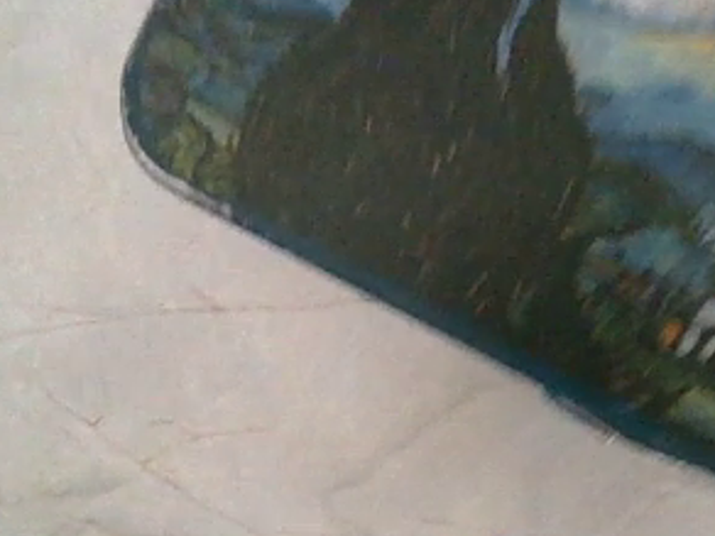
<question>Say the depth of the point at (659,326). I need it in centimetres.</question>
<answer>12.4 centimetres</answer>
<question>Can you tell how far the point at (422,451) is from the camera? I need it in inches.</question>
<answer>8.1 inches</answer>
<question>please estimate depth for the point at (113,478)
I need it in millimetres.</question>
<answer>222 millimetres</answer>
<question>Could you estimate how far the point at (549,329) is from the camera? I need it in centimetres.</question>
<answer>12.8 centimetres</answer>
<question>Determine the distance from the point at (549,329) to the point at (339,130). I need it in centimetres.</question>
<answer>3.9 centimetres</answer>
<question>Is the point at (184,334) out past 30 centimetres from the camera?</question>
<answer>no</answer>
